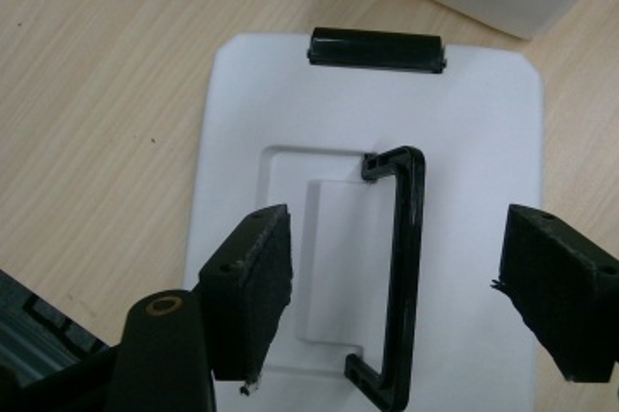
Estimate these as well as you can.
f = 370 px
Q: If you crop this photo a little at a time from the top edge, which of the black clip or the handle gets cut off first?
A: the black clip
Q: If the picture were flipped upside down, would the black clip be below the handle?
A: yes
